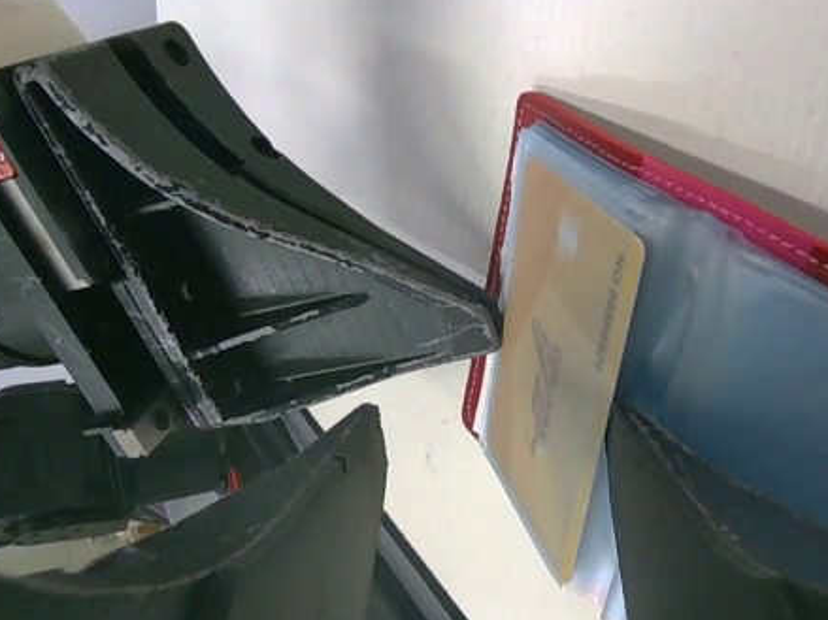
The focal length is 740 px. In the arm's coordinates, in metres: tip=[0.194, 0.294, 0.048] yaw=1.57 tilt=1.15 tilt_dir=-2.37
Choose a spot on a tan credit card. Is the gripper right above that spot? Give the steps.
Tan credit card: pixel (574, 266)
Where the gripper would land: (583, 402)
Error right in the picture ~ -0.004 m
Error up in the picture ~ 0.029 m
Picture right, in the arm's axes = (cos(yaw), sin(yaw)) = (cos(1.57), sin(1.57)) = (0.001, 1.000)
Picture up, in the arm's axes = (-sin(yaw), cos(yaw)) = (-1.000, 0.001)
Move = error right * picture right + error up * picture up = -0.004 * (0.001, 1.000) + 0.029 * (-1.000, 0.001) = (-0.029, -0.004) m
Goal = tip + move = (0.194, 0.294) + (-0.029, -0.004) = (0.165, 0.290) m
Length of the move = sqrt((-0.029)**2 + (-0.004)**2) = 0.029 m
Lined up (within 0.02 m)? 0.029 >= 0.02, so no
